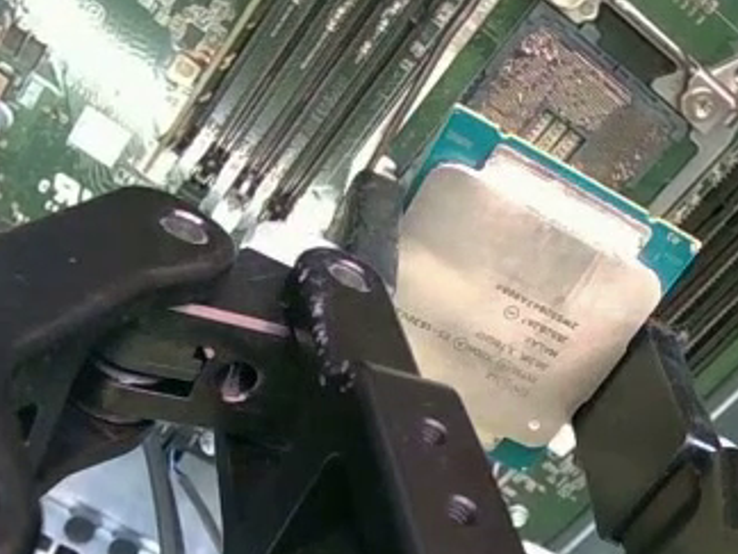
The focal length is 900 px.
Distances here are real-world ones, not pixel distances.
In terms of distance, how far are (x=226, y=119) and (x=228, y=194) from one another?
21mm

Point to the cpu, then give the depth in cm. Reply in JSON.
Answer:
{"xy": [529, 274], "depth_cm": 13.7}

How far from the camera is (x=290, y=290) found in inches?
4.39

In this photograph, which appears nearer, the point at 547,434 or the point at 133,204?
the point at 133,204

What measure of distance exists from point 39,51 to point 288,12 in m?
0.07

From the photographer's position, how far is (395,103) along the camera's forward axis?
0.780 feet

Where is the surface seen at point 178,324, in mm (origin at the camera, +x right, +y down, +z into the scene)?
(-21, 5, 101)

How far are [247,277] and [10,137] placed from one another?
0.16 metres

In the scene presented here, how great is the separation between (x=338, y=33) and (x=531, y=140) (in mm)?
57

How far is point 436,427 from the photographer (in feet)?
0.28

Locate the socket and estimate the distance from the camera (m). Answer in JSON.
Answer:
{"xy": [597, 103], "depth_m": 0.233}

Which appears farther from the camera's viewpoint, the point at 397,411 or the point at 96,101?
the point at 96,101

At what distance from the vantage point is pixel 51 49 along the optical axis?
0.24 metres

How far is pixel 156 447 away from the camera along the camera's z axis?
26.5cm

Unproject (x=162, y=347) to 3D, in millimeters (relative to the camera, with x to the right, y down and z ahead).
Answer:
(-23, 8, 102)

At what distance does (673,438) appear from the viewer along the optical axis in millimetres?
122

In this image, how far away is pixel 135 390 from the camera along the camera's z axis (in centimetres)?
10.1

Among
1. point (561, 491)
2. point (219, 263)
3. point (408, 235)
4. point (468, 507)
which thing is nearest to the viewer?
point (468, 507)

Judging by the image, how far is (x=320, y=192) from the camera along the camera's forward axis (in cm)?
25.0
